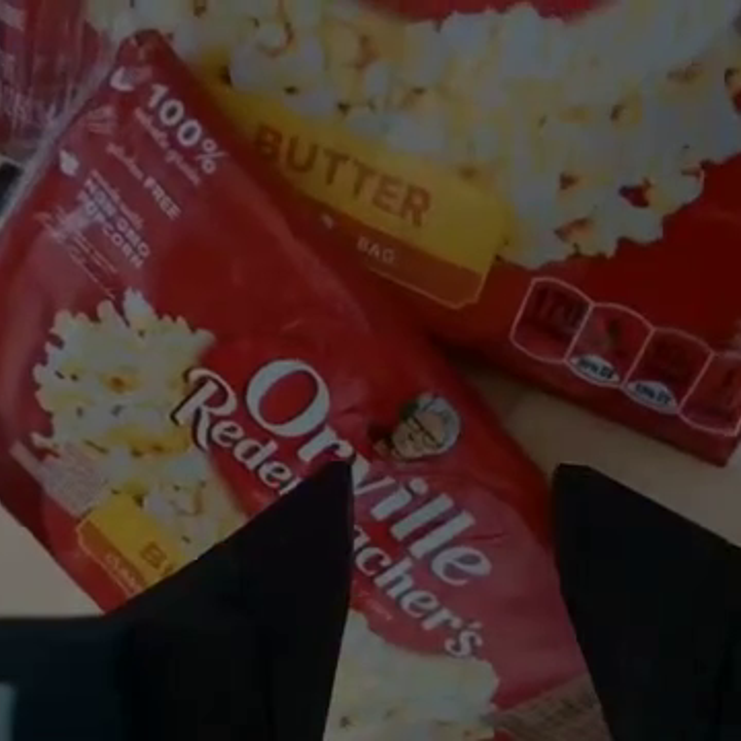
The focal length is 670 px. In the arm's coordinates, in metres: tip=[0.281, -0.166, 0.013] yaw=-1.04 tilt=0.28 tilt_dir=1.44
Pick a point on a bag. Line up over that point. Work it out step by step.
Bag: at (178, 359)
Spot straight below the gripper: (465, 483)
Offset right in the picture ≈ -0.053 m
Offset up in the picture ≈ 0.020 m
Picture right, in the arm's axes = (cos(yaw), sin(yaw)) = (cos(-1.04), sin(-1.04)) = (0.506, -0.862)
Picture up, in the arm's axes = (-sin(yaw), cos(yaw)) = (0.862, 0.506)
Move = offset right · picture right + offset up · picture up = -0.053 · (0.506, -0.862) + 0.020 · (0.862, 0.506) = (-0.010, 0.056) m
Goal = tip + move = (0.281, -0.166) + (-0.010, 0.056) = (0.271, -0.110) m
Distance to move = √((-0.010)² + 0.056²) = 0.057 m
Lined up to begin with (within 0.02 m)? 0.057 ≥ 0.02, so no
